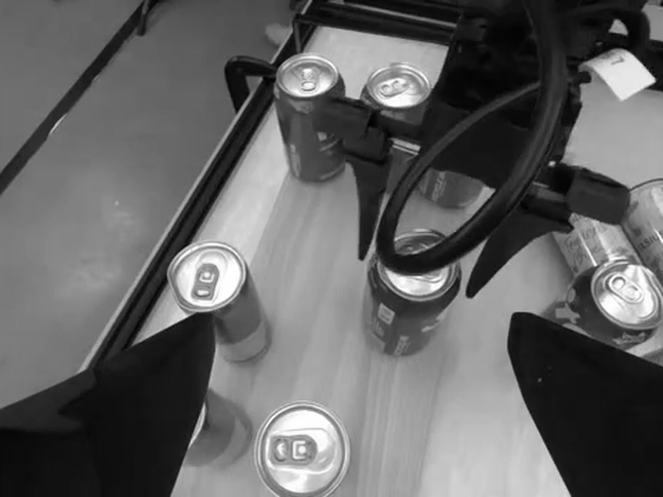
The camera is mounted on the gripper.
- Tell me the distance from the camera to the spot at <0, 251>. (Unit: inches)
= 55.2
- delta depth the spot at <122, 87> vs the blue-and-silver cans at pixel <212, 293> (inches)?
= 56.8
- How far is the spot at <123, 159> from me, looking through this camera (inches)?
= 61.6
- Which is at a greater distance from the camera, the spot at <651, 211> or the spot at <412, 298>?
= spot at <651, 211>
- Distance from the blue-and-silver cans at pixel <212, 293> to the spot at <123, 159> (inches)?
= 58.5
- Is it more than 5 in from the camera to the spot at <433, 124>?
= Yep.
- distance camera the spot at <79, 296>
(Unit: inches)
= 52.3
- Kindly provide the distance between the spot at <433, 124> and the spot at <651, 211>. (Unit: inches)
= 12.8
